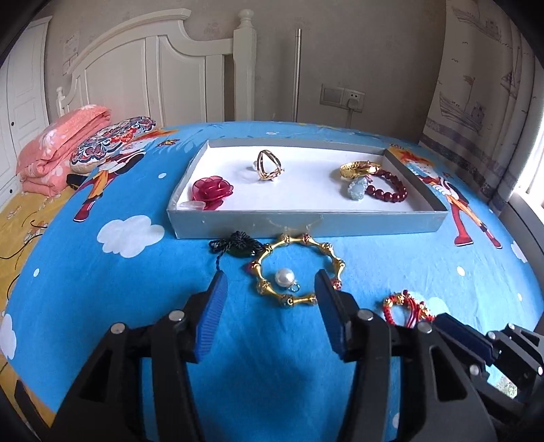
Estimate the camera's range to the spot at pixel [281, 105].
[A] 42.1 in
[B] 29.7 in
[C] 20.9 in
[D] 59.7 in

B

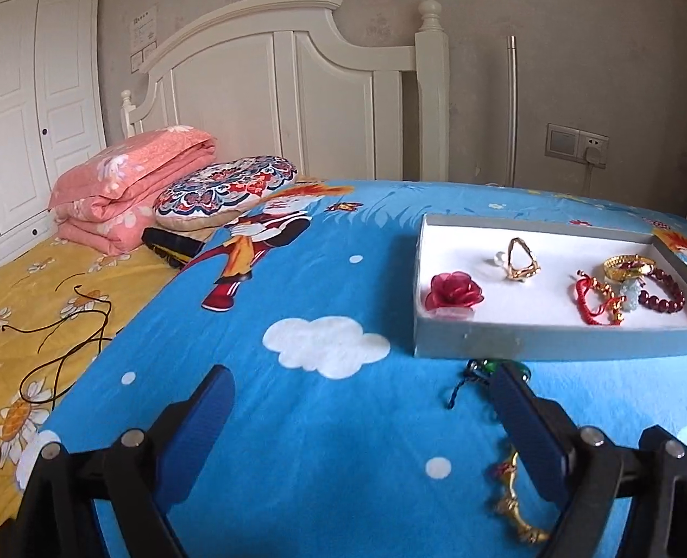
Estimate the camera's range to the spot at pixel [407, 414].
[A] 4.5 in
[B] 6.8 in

B

